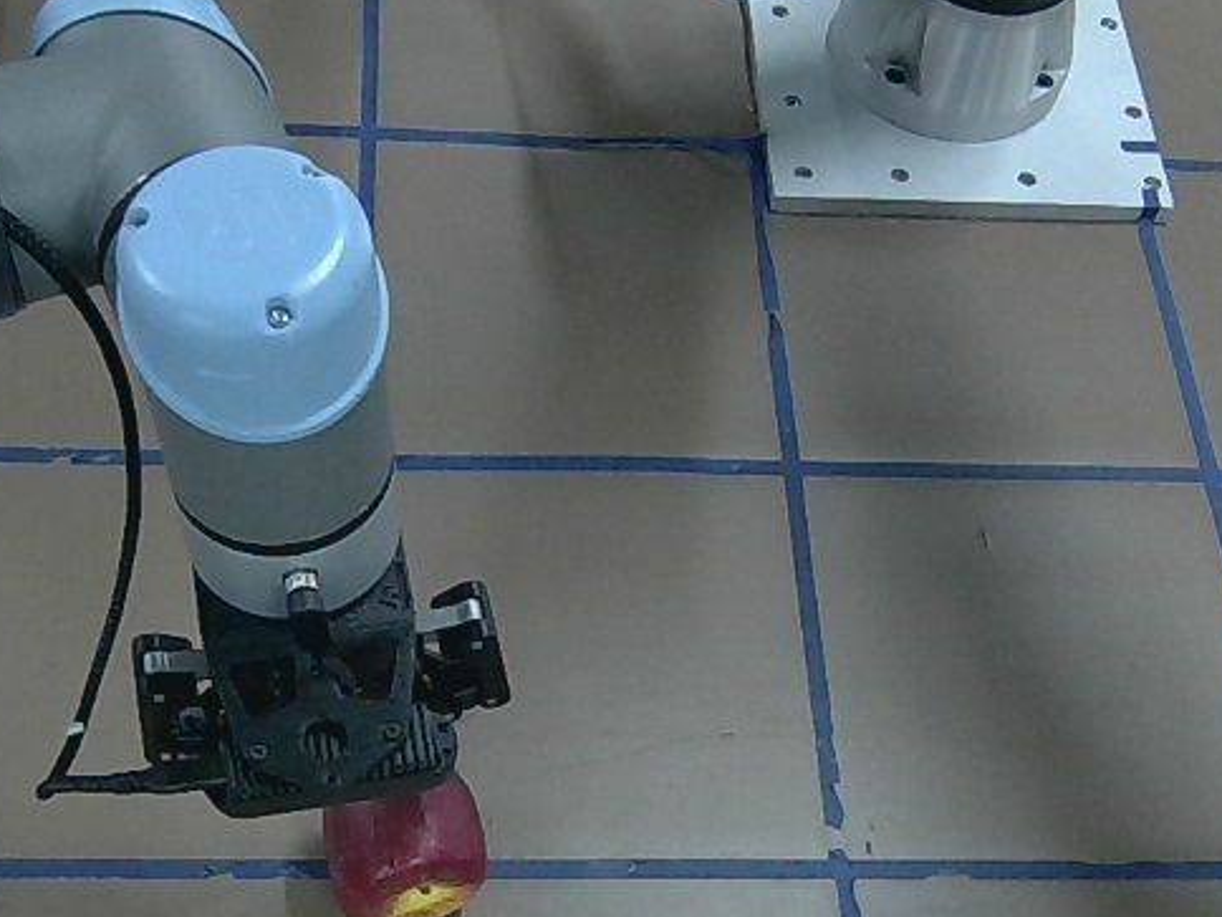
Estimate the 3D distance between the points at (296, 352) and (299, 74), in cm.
66.7
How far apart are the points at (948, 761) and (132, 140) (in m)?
0.54
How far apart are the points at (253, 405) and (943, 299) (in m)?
0.65
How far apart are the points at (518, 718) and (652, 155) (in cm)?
39.7
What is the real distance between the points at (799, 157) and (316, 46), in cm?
31.4
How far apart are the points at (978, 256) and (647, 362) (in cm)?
22.2
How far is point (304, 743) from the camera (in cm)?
59.4
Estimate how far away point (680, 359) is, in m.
1.02
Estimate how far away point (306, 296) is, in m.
0.49
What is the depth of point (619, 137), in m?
1.09
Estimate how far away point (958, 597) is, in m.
0.95
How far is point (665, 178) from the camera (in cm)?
108.7
